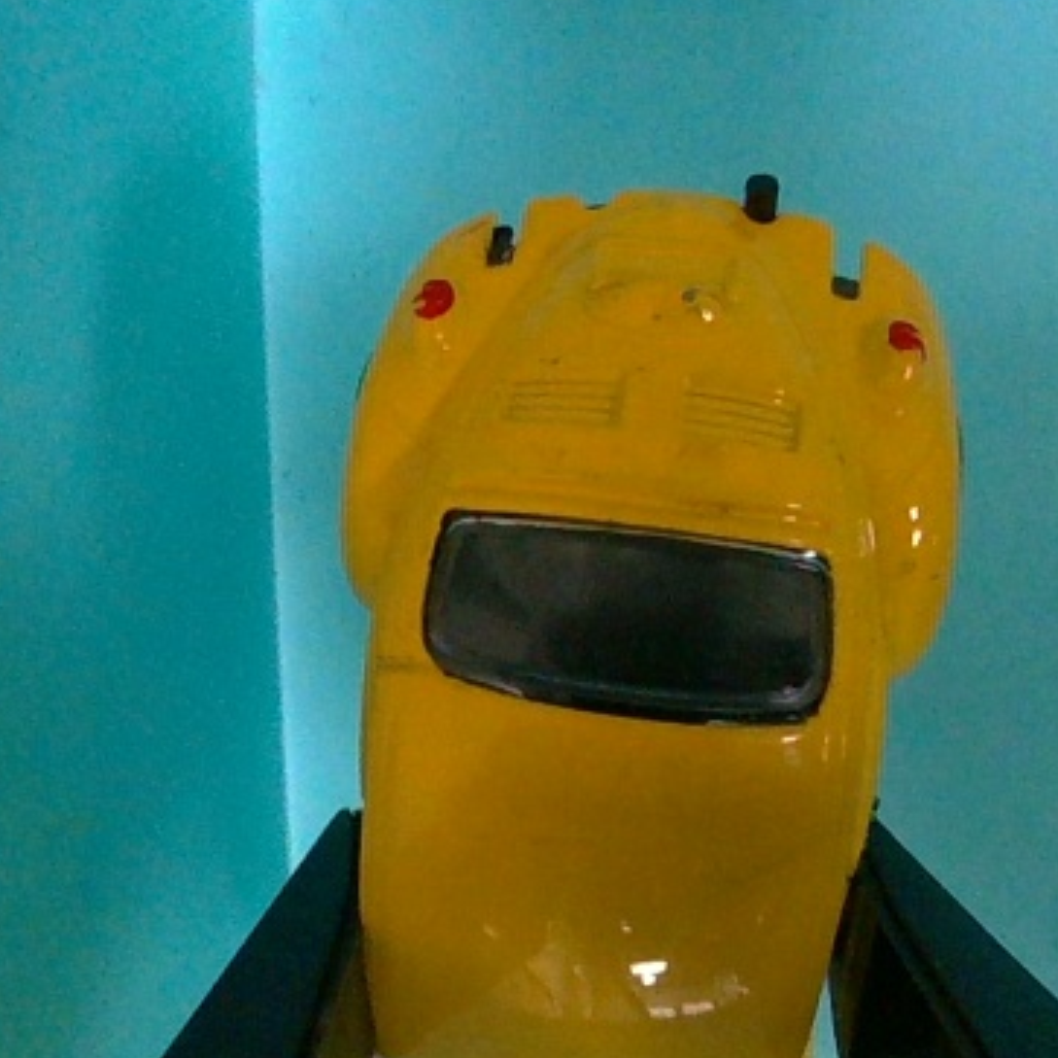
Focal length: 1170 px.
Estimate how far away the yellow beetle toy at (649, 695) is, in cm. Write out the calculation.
Real size ≈ 3.5 cm
Edge pixels: (365, 695), (887, 695)
Apparent size = 887 - 365 = 522 px
Depth = focal length · real size / apparent size = 1170 · 3.5 / 522 = 7.8 cm
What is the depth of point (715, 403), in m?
0.077
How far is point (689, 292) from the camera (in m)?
0.081
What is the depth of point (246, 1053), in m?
0.069
